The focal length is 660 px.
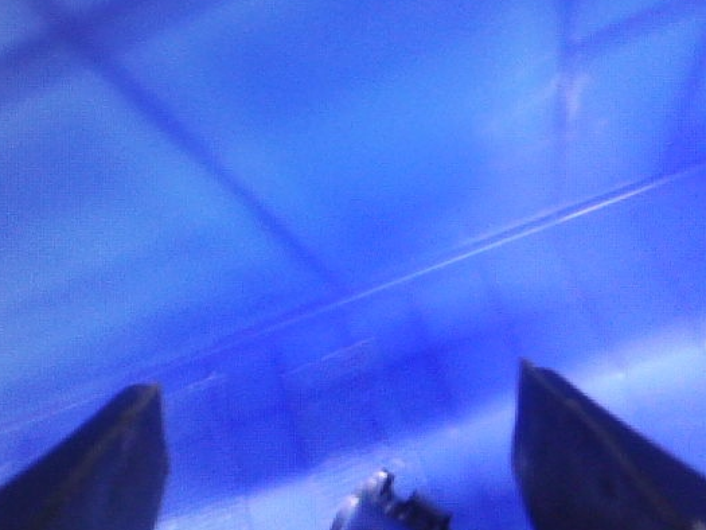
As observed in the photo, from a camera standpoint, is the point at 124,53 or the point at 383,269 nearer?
the point at 124,53

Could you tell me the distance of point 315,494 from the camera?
0.620 feet

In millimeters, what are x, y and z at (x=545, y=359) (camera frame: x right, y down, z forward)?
(52, 26, 184)

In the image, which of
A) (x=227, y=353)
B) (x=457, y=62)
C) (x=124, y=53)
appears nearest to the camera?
(x=124, y=53)

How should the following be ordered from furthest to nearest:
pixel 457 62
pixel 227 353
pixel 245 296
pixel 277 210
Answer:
pixel 227 353 > pixel 245 296 > pixel 277 210 > pixel 457 62

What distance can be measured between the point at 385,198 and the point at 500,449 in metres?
0.077

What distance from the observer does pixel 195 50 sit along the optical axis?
0.095 m

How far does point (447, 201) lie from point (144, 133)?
8.2 cm

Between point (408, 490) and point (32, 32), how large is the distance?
146 mm

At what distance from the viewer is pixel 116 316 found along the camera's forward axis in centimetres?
16.6

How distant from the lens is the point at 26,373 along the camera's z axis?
18.1 cm

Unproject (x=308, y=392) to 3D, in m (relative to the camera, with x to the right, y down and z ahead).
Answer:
(-0.013, 0.037, 0.196)

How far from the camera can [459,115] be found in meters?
0.133

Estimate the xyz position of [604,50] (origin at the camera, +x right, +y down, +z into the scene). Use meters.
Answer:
(0.048, -0.041, 0.129)

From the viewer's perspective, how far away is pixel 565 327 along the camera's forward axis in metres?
0.185

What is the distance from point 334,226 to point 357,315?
0.046 meters

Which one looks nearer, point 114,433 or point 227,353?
point 114,433

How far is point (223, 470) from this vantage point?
196 mm

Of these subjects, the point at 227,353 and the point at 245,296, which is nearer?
the point at 245,296

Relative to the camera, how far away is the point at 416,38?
108 mm

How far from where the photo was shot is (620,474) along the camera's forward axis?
3.24 inches

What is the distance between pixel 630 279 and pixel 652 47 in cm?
7.1

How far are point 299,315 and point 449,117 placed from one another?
88 millimetres
